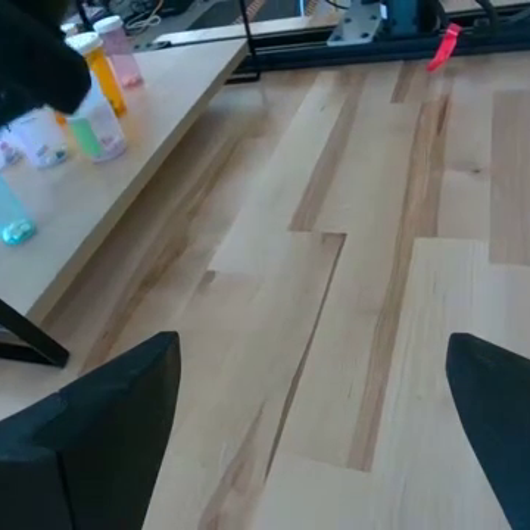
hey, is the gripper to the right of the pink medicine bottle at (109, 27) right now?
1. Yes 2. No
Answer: 1
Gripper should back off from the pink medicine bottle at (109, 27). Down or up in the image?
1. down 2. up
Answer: 1
